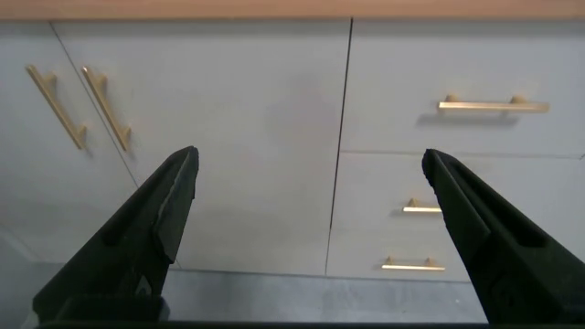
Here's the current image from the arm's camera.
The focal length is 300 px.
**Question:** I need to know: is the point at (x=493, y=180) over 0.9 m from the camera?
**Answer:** Nope.

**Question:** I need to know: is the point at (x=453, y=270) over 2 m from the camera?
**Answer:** Nope.

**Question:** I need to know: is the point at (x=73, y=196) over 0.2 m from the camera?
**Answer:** Yep.

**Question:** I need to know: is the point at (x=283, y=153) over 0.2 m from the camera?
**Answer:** Yep.

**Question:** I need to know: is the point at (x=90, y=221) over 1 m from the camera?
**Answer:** Nope.

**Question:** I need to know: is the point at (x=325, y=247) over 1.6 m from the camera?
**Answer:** Nope.

